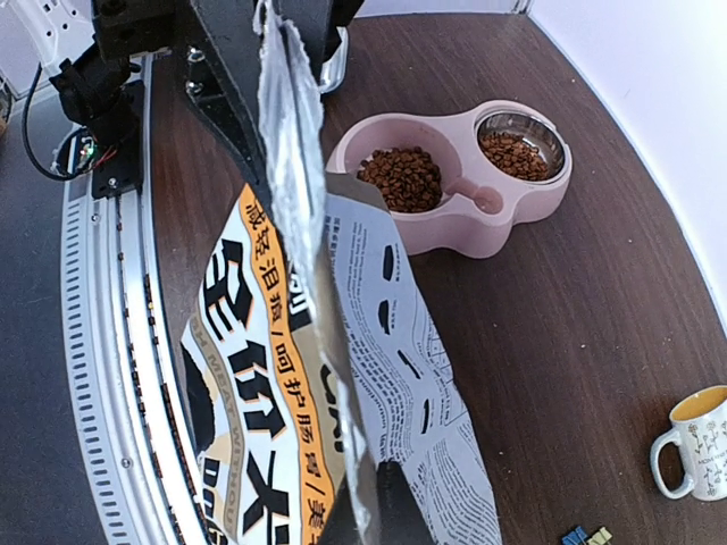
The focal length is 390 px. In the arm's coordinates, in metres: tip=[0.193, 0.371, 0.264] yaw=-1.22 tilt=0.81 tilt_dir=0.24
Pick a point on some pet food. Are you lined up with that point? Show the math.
Pet food: at (401, 178)
Spot straight below the gripper: (341, 436)
Error right in the picture ≈ 0.058 m
Error up in the picture ≈ 0.251 m
Picture right, in the arm's axes = (cos(yaw), sin(yaw)) = (cos(-1.22), sin(-1.22)) = (0.344, -0.939)
Picture up, in the arm's axes = (-sin(yaw), cos(yaw)) = (0.939, 0.344)
Move = error right × picture right + error up × picture up = 0.058 × (0.344, -0.939) + 0.251 × (0.939, 0.344) = (0.256, 0.032) m
Goal = tip + move = (0.193, 0.371) + (0.256, 0.032) = (0.449, 0.403) m
Distance to move = √(0.256² + 0.032²) = 0.258 m
Lined up (within 0.02 m)? 0.258 ≥ 0.02, so no
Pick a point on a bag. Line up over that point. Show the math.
Bag: at (273, 386)
Spot straight below the gripper: (341, 436)
Error right in the picture ≈ -0.032 m
Error up in the picture ≈ 0.027 m
Picture right, in the arm's axes = (cos(yaw), sin(yaw)) = (cos(-1.22), sin(-1.22)) = (0.344, -0.939)
Picture up, in the arm's axes = (-sin(yaw), cos(yaw)) = (0.939, 0.344)
Move = error right × picture right + error up × picture up = -0.032 × (0.344, -0.939) + 0.027 × (0.939, 0.344) = (0.014, 0.039) m
Goal = tip + move = (0.193, 0.371) + (0.014, 0.039) = (0.207, 0.410) m
Distance to move = √(0.014² + 0.039²) = 0.041 m
Lined up to begin with (within 0.02 m)? 0.041 ≥ 0.02, so no
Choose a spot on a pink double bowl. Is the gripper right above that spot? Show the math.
Pink double bowl: at (454, 227)
Spot straight below the gripper: (341, 436)
Error right in the picture ≈ 0.109 m
Error up in the picture ≈ 0.196 m
Picture right, in the arm's axes = (cos(yaw), sin(yaw)) = (cos(-1.22), sin(-1.22)) = (0.344, -0.939)
Picture up, in the arm's axes = (-sin(yaw), cos(yaw)) = (0.939, 0.344)
Move = error right × picture right + error up × picture up = 0.109 × (0.344, -0.939) + 0.196 × (0.939, 0.344) = (0.222, -0.035) m
Goal = tip + move = (0.193, 0.371) + (0.222, -0.035) = (0.415, 0.336) m
Distance to move = √(0.222² + (-0.035)²) = 0.225 m
Lined up (within 0.02 m)? 0.225 ≥ 0.02, so no
